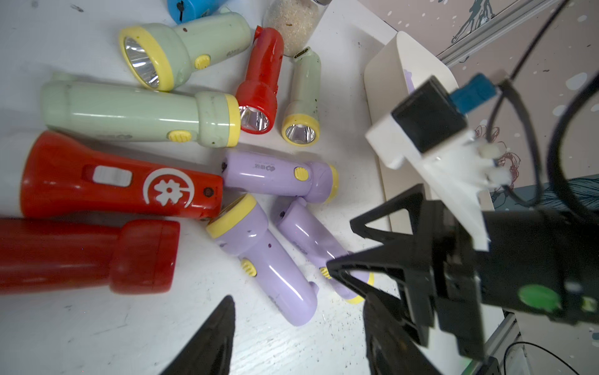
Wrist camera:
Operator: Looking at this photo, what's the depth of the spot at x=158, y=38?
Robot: 6.2in
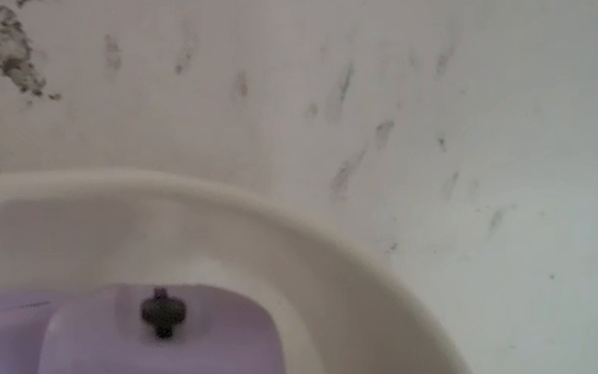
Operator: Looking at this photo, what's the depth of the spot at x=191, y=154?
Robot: 5.2in
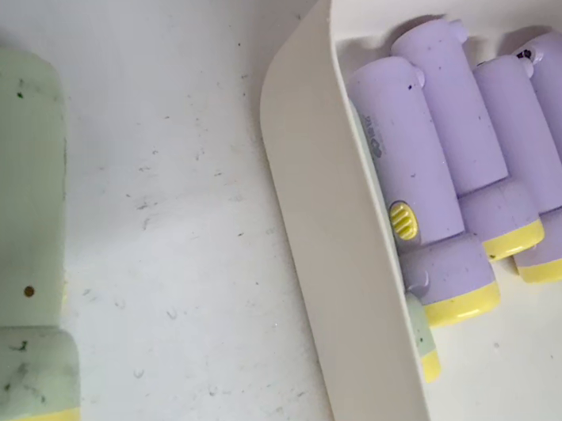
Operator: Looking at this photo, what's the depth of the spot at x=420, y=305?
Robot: 9.4in
